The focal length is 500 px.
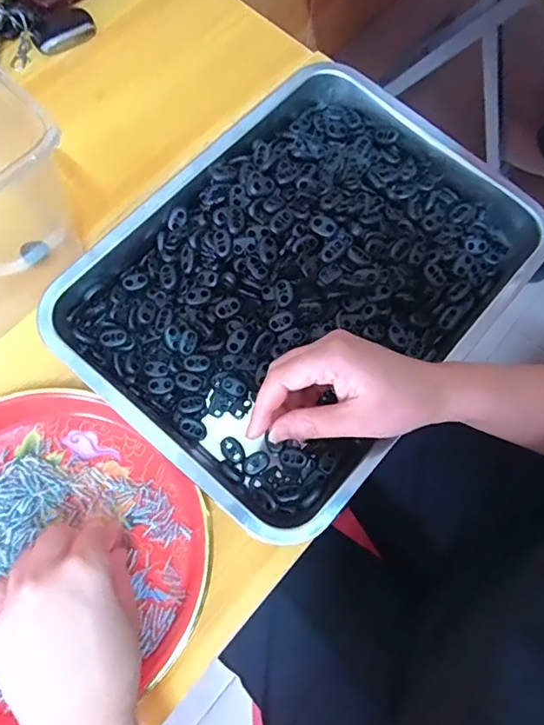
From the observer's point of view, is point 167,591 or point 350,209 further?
point 350,209

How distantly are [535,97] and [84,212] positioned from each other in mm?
1170

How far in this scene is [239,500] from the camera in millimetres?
336

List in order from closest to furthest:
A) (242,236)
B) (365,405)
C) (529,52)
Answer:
(365,405) < (242,236) < (529,52)

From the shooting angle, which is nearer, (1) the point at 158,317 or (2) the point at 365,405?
(2) the point at 365,405

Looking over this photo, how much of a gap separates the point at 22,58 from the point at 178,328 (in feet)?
1.15

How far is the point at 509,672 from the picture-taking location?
0.719 ft

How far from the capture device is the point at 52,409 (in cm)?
38.8

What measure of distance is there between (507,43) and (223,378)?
1084 mm

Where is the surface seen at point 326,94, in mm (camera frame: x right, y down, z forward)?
(52, -255, 486)

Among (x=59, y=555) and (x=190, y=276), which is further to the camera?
(x=190, y=276)

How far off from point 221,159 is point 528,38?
936mm

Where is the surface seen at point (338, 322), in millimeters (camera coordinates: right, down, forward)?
(50, -30, 379)

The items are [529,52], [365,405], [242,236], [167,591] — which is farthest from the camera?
[529,52]

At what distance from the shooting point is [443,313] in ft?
1.35

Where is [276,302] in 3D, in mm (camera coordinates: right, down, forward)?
(4, -45, 384)

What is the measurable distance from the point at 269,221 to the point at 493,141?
2.827 feet

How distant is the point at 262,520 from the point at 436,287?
0.23 meters

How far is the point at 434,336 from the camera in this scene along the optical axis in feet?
1.34

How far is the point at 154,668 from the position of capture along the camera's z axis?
31.9cm

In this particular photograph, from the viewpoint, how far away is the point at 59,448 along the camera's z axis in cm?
37.6

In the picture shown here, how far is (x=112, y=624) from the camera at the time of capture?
0.840 ft

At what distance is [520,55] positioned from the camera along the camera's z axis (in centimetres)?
107.6
